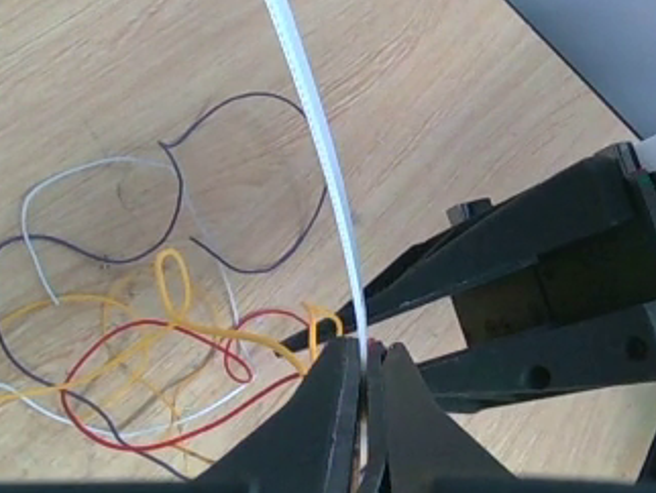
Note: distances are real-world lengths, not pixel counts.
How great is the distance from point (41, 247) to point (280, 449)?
365 millimetres

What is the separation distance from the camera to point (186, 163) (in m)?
0.488

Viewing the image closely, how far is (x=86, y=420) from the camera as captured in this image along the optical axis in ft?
1.303

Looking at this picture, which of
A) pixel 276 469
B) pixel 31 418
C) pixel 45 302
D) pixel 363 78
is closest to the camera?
pixel 276 469

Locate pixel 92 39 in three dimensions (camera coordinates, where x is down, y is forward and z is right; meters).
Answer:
(-0.126, 0.495, -0.143)

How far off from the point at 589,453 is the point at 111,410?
12.76 inches

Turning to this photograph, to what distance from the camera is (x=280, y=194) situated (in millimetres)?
510

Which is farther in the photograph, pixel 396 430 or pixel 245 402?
pixel 245 402

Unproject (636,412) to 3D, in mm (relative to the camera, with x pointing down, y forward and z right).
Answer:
(122, 574, 228)

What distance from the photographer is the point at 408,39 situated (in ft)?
2.070

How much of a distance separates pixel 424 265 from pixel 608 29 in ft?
1.950

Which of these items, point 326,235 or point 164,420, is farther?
point 326,235

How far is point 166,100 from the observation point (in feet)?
1.641

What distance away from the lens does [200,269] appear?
18.18 inches

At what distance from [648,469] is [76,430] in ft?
1.293

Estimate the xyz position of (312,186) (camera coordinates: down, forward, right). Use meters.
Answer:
(-0.039, 0.525, -0.010)

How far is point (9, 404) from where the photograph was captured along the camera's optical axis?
38.4cm

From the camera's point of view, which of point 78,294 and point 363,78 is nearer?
point 78,294

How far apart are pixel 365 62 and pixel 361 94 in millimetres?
31

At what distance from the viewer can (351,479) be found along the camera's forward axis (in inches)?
3.23

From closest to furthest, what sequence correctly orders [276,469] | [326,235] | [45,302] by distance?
[276,469] → [45,302] → [326,235]

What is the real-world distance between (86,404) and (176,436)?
0.048m

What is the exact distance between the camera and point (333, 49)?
587 mm
